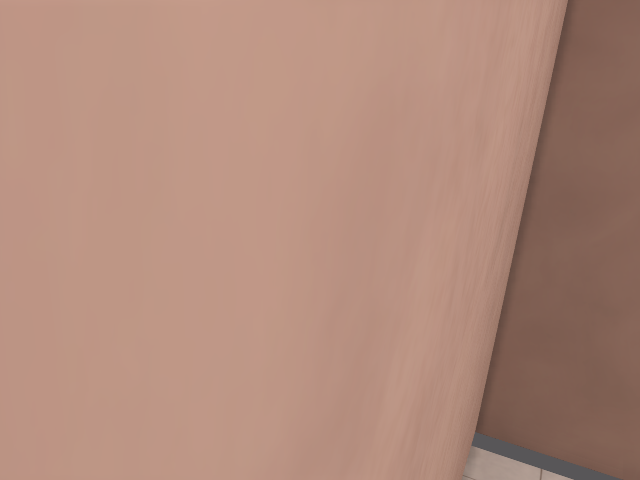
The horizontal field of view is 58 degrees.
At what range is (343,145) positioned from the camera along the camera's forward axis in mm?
239

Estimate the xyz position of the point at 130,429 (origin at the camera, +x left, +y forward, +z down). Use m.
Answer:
(0.047, 0.143, 0.047)

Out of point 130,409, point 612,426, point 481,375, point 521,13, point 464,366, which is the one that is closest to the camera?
point 130,409

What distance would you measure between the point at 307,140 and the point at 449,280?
1.540ft

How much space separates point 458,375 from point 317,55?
0.926m

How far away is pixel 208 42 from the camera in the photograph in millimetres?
138

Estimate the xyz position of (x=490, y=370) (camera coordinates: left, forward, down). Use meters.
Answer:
(-0.709, 2.395, 0.543)

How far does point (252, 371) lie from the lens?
20.3 centimetres

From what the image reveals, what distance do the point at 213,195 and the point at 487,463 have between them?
245.0 centimetres

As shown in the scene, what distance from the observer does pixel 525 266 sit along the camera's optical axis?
222.0 cm

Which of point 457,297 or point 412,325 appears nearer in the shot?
point 412,325

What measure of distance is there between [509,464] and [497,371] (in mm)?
368

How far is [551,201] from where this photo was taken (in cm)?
211.8

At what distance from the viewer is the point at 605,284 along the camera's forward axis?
2.122 m

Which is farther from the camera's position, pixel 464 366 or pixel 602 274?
pixel 602 274

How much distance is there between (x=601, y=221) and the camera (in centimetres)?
206.8

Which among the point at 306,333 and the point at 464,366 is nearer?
the point at 306,333

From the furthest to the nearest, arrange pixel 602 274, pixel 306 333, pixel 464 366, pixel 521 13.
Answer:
pixel 602 274 > pixel 464 366 > pixel 521 13 > pixel 306 333

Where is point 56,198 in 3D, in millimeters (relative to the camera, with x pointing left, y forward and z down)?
(48, 106, -8)

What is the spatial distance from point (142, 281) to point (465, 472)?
238.6 cm

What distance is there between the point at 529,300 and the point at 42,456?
2314mm

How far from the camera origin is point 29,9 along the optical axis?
0.304 feet

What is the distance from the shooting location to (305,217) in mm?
218
